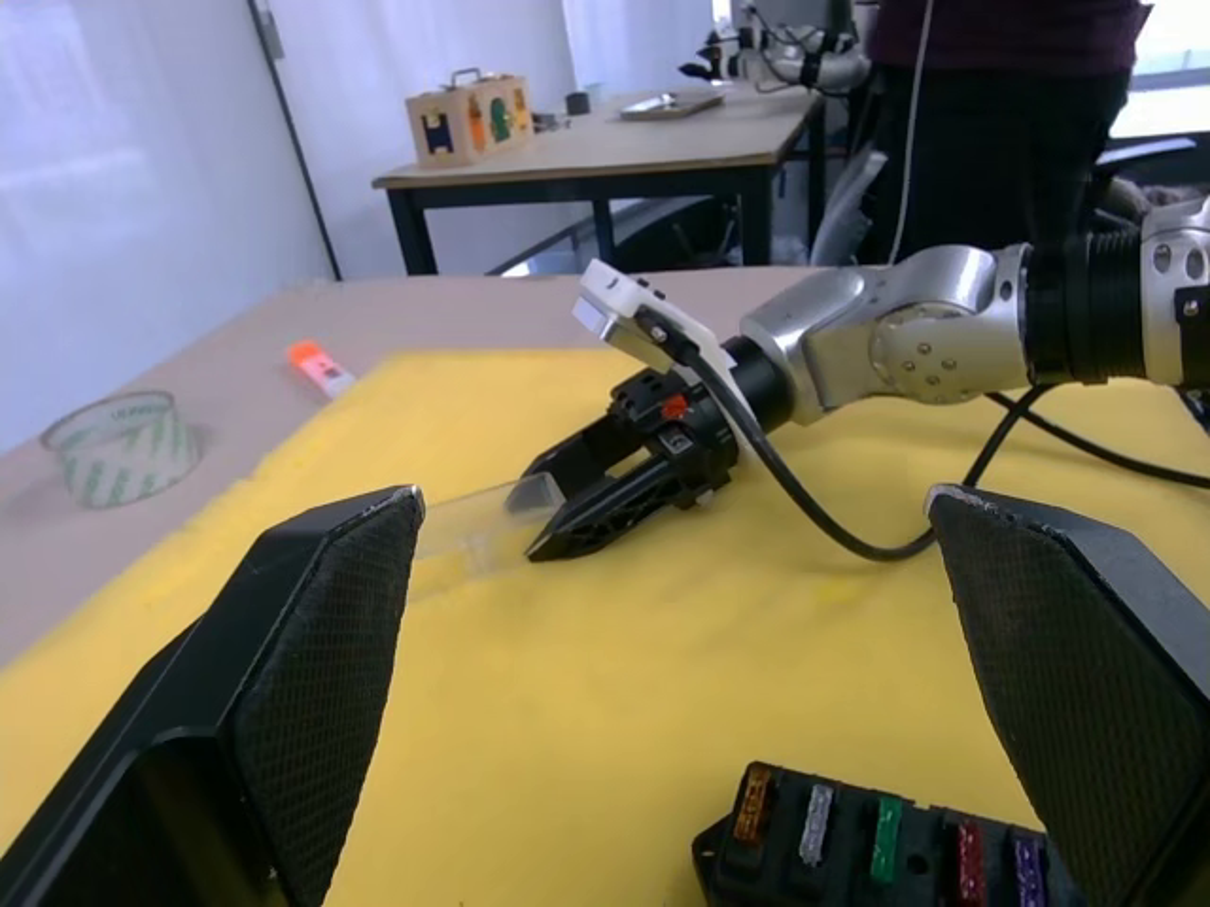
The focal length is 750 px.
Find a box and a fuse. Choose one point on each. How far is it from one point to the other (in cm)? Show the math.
Box: pixel (467, 121), depth ≈ 139.7 cm
Fuse: pixel (821, 794), depth ≈ 18.8 cm
Difference in the image plane ≈ 78.9 cm
Depth difference = 139.7 - 18.8 = 120.9 cm
Total distance = sqrt(difference in the image plane^2 + depth difference^2) = sqrt(78.9^2 + 120.9^2) = 144.4 cm
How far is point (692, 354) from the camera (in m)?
0.30
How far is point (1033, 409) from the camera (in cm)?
37.8
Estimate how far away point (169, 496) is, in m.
0.47
